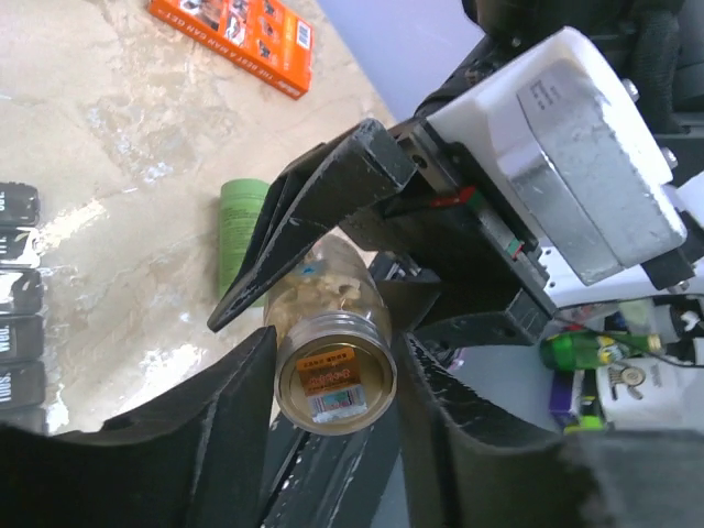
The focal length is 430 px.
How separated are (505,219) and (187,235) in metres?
0.30

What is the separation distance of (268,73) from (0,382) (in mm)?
373

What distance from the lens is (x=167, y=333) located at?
0.34 metres

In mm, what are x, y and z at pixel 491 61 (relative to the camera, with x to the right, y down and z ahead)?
(56, -88, 181)

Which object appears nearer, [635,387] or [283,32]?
[283,32]

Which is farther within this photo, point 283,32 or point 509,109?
point 283,32

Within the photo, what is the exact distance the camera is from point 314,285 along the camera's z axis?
0.548ft

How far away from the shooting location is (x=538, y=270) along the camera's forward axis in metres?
0.16

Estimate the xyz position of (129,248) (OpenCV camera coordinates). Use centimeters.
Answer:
(-18.0, -1.5, 33.4)

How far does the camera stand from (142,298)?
0.33m

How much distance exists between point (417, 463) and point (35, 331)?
269 millimetres

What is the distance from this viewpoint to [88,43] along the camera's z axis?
35.0 centimetres

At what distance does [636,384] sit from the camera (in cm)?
73.8

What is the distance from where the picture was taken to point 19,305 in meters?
0.26

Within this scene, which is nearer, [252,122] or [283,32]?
[252,122]

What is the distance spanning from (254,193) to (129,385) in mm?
181

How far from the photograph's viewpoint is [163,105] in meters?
0.38

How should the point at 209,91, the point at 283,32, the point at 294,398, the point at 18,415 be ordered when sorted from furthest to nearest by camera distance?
the point at 283,32
the point at 209,91
the point at 18,415
the point at 294,398

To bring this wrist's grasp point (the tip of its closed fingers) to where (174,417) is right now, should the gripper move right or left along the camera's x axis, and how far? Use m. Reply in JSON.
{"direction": "left", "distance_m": 0.024}

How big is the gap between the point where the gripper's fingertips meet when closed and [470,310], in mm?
53

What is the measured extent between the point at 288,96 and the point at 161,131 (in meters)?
0.17

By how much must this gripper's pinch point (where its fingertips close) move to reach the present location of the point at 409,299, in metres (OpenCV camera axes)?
(0.032, -0.010, 0.050)

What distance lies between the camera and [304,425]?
0.14 meters

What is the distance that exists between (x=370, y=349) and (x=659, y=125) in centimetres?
14.9

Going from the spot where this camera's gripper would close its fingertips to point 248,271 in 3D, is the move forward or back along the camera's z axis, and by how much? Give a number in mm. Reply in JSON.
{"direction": "forward", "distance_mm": 40}

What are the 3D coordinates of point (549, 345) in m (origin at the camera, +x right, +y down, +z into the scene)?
(0.356, 0.147, 0.798)

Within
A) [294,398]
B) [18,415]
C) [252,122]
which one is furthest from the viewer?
[252,122]
